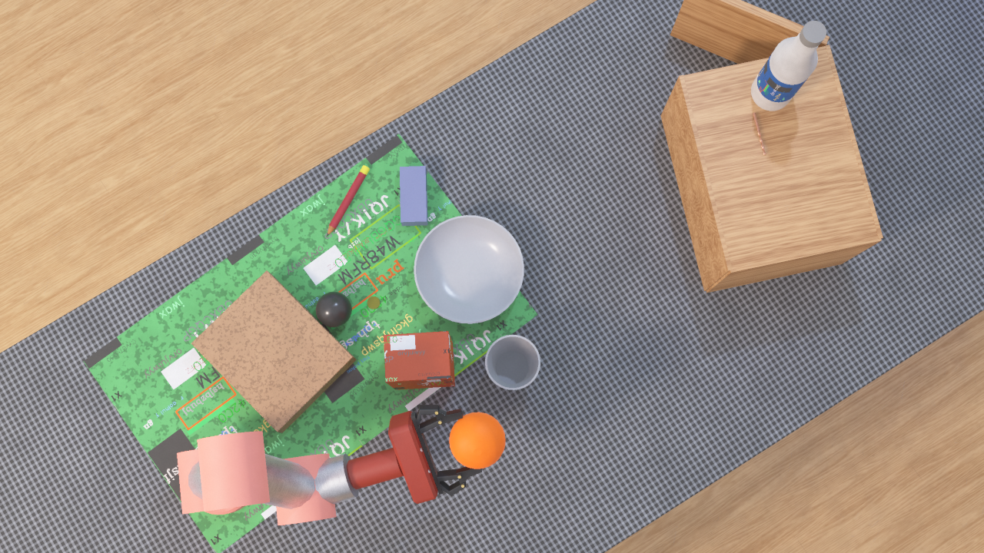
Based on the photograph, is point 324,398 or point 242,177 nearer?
point 324,398

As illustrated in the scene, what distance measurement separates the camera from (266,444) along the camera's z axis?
5.782 feet

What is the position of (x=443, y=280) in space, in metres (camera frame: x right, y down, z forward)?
(-0.078, 0.007, 1.799)

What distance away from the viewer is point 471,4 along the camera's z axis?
2808 mm

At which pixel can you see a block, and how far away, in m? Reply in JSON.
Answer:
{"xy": [413, 196], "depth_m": 1.798}

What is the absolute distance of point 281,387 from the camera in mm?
1731

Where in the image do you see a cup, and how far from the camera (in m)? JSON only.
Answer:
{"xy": [512, 362], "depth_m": 1.779}

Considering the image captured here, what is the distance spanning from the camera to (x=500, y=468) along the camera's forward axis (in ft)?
5.760

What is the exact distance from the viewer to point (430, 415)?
177.0cm

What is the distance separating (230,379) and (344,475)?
0.306 meters

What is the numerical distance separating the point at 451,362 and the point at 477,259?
0.199 meters

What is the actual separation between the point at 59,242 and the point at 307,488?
4.872ft

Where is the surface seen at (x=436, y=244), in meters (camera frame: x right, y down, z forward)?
(-0.089, -0.051, 1.795)

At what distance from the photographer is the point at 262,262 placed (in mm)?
1811

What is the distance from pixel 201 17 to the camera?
280.7cm

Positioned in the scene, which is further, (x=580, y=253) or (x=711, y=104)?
(x=580, y=253)

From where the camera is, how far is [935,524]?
8.492ft

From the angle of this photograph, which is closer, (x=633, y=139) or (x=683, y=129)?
(x=683, y=129)

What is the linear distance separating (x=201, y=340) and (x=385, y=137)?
44.2cm
